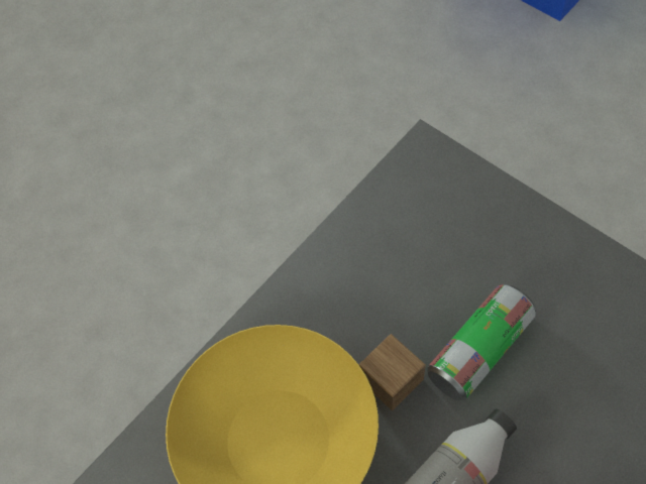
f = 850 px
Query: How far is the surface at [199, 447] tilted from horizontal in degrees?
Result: 41°.
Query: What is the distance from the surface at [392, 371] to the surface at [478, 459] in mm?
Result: 126 mm.
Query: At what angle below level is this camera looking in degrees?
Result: 61°.
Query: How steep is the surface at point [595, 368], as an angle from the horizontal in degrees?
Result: 0°.
